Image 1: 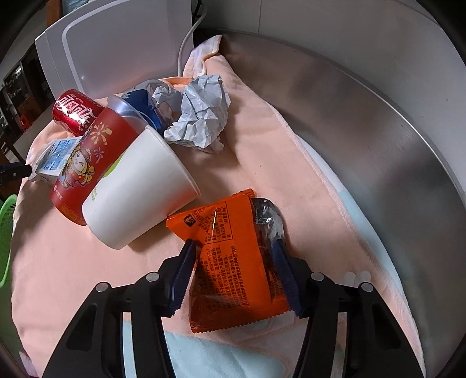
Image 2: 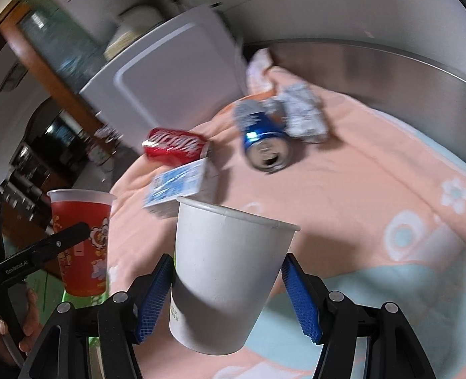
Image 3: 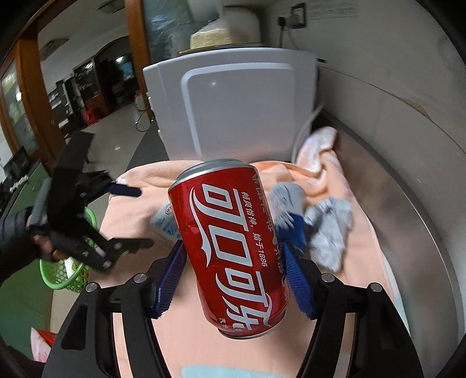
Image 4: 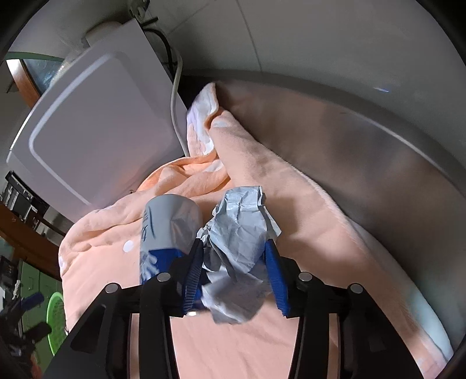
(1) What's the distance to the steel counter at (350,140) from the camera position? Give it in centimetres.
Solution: In this image, the depth of the steel counter at (350,140) is roughly 9.9 centimetres.
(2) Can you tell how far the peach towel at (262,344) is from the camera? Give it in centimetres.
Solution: The peach towel at (262,344) sits 12.0 centimetres from the camera.
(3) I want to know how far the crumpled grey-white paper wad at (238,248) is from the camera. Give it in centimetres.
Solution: The depth of the crumpled grey-white paper wad at (238,248) is 11.5 centimetres.
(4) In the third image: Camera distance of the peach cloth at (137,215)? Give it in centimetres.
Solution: The peach cloth at (137,215) appears at a camera distance of 31.5 centimetres.
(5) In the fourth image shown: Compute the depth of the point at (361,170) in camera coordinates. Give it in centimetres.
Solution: Along the camera's viewing axis, the point at (361,170) is 10.4 centimetres out.
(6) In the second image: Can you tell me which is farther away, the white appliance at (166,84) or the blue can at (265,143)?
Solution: Of the white appliance at (166,84) and the blue can at (265,143), the one sitting further away is the white appliance.
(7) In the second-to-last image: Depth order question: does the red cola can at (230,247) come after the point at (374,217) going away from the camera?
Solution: no
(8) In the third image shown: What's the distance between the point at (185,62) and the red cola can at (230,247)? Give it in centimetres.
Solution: The real-world distance between the point at (185,62) and the red cola can at (230,247) is approximately 27.3 centimetres.
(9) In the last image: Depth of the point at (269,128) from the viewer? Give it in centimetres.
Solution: From the lens, the point at (269,128) is about 18.5 centimetres away.
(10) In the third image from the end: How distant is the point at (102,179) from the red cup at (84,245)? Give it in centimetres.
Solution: The distance from the red cup at (84,245) to the point at (102,179) is 359.0 centimetres.
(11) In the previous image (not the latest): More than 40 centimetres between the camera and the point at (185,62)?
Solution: no
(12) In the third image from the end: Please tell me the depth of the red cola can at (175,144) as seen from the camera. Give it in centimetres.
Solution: The range from the camera to the red cola can at (175,144) is 30.5 centimetres.
